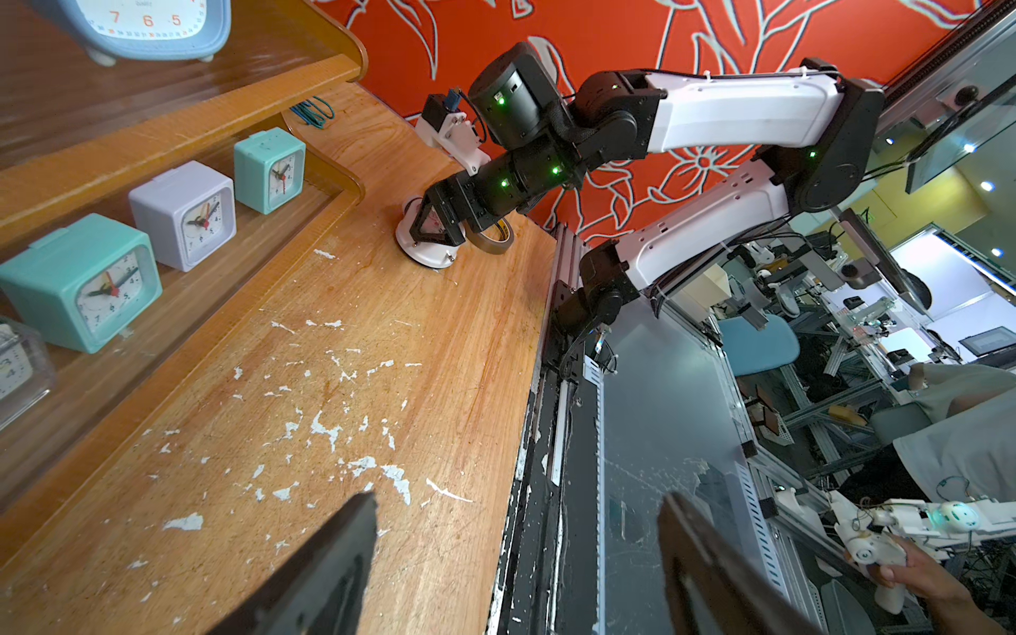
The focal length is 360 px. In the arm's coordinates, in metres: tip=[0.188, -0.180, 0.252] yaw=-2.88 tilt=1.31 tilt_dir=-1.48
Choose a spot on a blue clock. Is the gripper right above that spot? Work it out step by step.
Blue clock: at (93, 272)
Going straight down, the gripper lands at: (318, 620)
Gap right in the picture ≈ -0.191 m
Gap up in the picture ≈ 0.130 m
Picture right, in the arm's axes = (cos(yaw), sin(yaw)) = (cos(-2.88), sin(-2.88)) = (-0.966, -0.259)
Picture up, in the arm's axes = (-sin(yaw), cos(yaw)) = (0.259, -0.966)
Move = gap right * picture right + gap up * picture up = -0.191 * (-0.966, -0.259) + 0.130 * (0.259, -0.966) = (0.218, -0.076) m
Goal = tip + move = (0.188, -0.180) + (0.218, -0.076) = (0.406, -0.256) m
Length of the move = sqrt(0.218^2 + (-0.076)^2) = 0.231 m
Lined up (within 0.02 m)? 0.231 >= 0.02, so no
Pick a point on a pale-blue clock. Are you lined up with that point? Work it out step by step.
Pale-blue clock: at (270, 155)
Going straight down, the gripper lands at: (318, 620)
Gap right in the picture ≈ -0.171 m
Gap up in the picture ≈ 0.296 m
Picture right, in the arm's axes = (cos(yaw), sin(yaw)) = (cos(-2.88), sin(-2.88)) = (-0.966, -0.259)
Picture up, in the arm's axes = (-sin(yaw), cos(yaw)) = (0.259, -0.966)
Move = gap right * picture right + gap up * picture up = -0.171 * (-0.966, -0.259) + 0.296 * (0.259, -0.966) = (0.242, -0.242) m
Goal = tip + move = (0.188, -0.180) + (0.242, -0.242) = (0.430, -0.422) m
Length of the move = sqrt(0.242^2 + (-0.242)^2) = 0.342 m
Lined up (within 0.02 m)? 0.342 >= 0.02, so no
